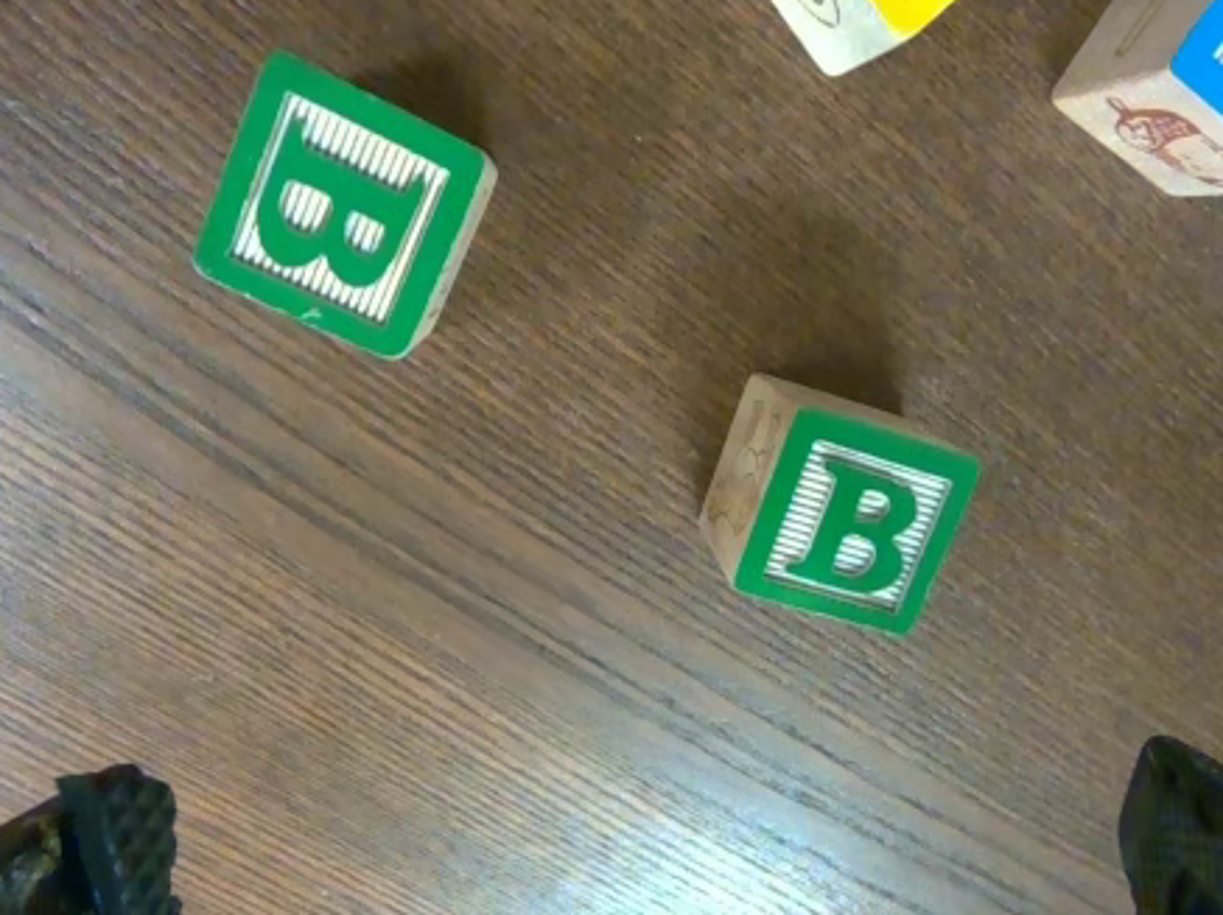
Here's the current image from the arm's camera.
(1) Planning a pinch grasp: is the block at pixel (354, 186) narrower than the 50 mm finger gap?
Solution: yes
(2) For this image, determine the depth of the block at pixel (354, 186). Roughly is fine. Answer in a sentence.
Solution: The estimated depth of the block at pixel (354, 186) from the camera is 117 mm.
(3) Measure how far the wooden cube at pixel (863, 32) and the block at pixel (354, 186) are from each other. Roughly is fine. Answer in a sentence.
Solution: As the crow flies, the wooden cube at pixel (863, 32) to the block at pixel (354, 186) is 72 mm.
